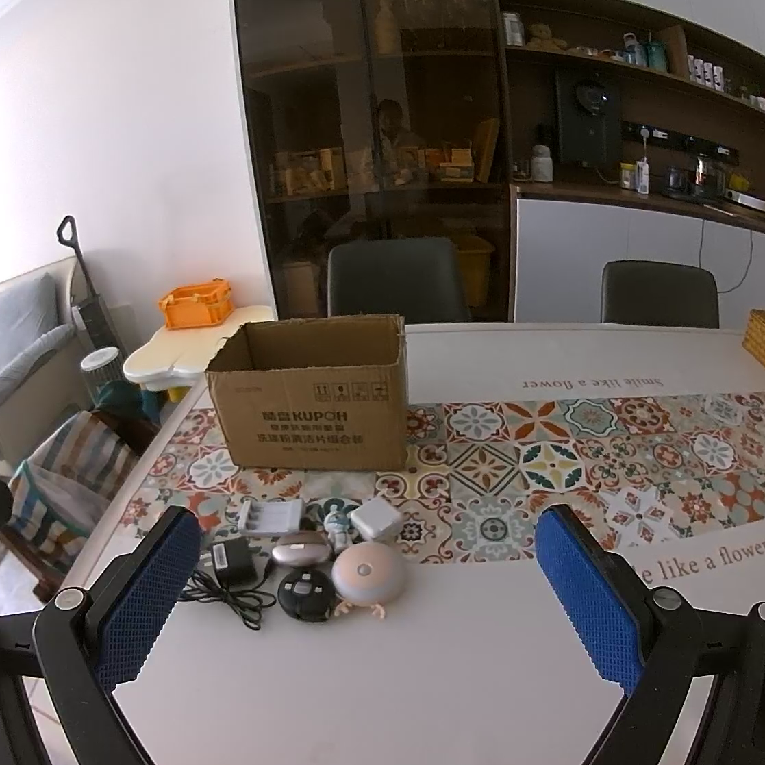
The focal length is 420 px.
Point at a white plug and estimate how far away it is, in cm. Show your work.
Position in the image: (376, 520)
Opposite edges: (360, 537), (392, 506)
Size in the image = √((392 - 360)² + (537 - 506)²) = 45 px
Real size ≈ 4.8 cm
Depth = focal length × real size / size in the image = 420 × 4.8 / 45 = 44.8 cm
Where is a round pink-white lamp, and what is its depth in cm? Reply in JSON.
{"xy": [367, 571], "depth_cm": 37.1}
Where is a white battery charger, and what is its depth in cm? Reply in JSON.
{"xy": [270, 516], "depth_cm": 47.5}
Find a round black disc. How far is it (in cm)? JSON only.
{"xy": [305, 594], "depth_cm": 36.1}
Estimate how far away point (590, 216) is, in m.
1.110
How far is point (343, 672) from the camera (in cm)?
31.2
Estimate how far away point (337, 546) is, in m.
0.415
